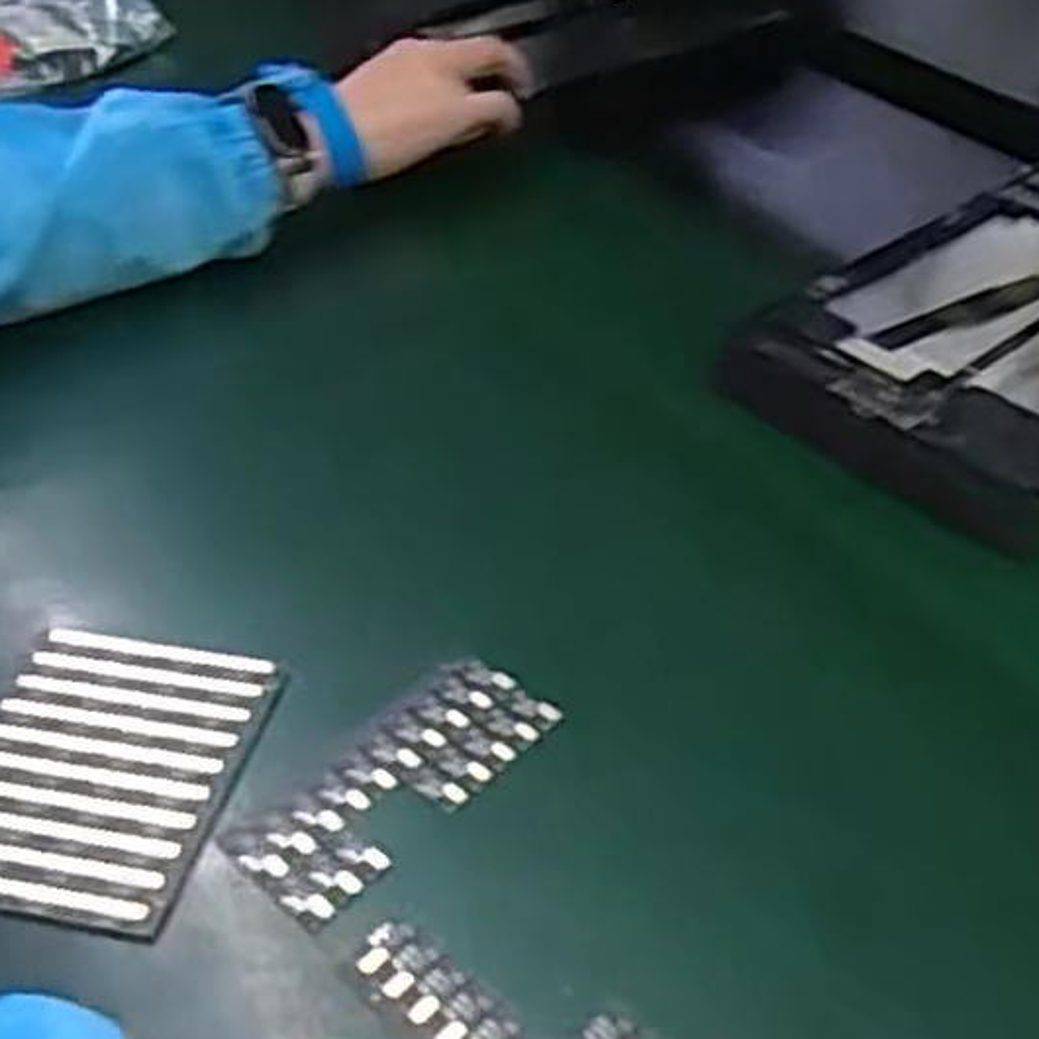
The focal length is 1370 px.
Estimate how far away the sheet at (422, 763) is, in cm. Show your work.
Edges: (261, 890), (514, 676)
Actual size ≈ 9.9 cm
Size in the image = √((514 − 261)² + (890 − 676)²) = 331 px
Distance = focal length × actual size ÷ size in the image = 1370 × 9.9 ÷ 331 = 41.0 cm
